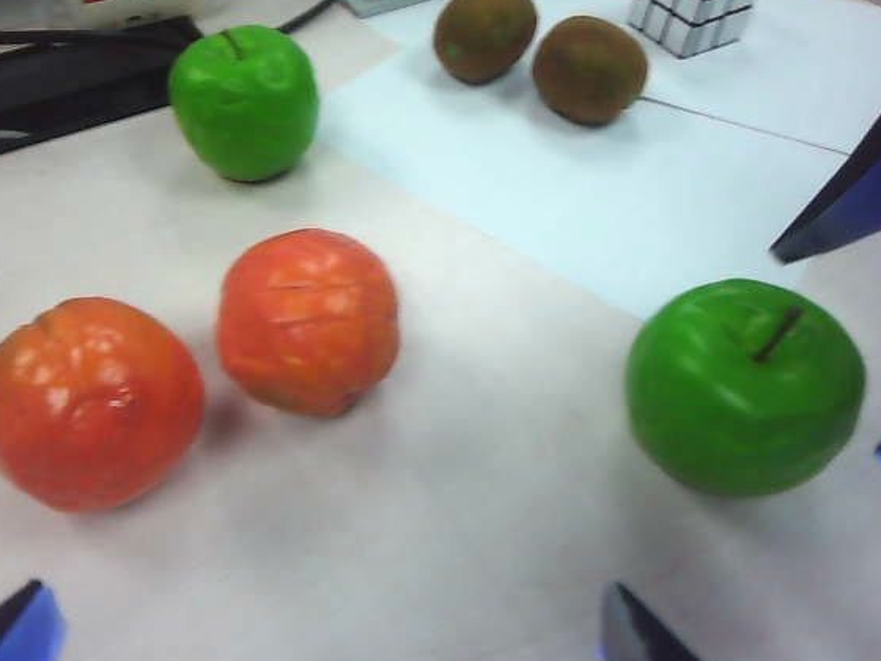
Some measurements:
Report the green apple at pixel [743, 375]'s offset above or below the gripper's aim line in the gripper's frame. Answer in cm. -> The up/down offset of the green apple at pixel [743, 375] from the tool axis, in gripper coordinates, is 6.2 cm down.
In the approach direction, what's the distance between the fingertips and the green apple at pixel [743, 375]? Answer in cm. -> Close to 14.3 cm.
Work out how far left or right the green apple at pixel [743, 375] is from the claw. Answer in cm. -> For the green apple at pixel [743, 375]: 12.9 cm to the right.
